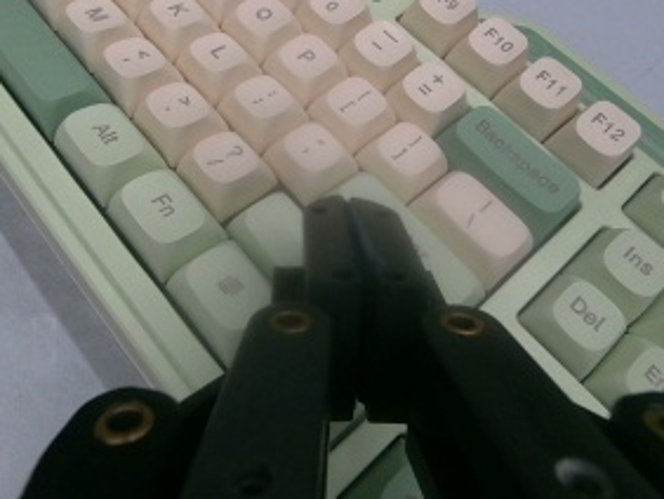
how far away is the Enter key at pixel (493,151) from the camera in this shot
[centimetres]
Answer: 12.7
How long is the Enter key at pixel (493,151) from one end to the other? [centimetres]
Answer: 3.5
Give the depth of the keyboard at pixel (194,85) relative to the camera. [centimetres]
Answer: 13.4
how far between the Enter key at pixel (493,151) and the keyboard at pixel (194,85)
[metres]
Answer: 0.078
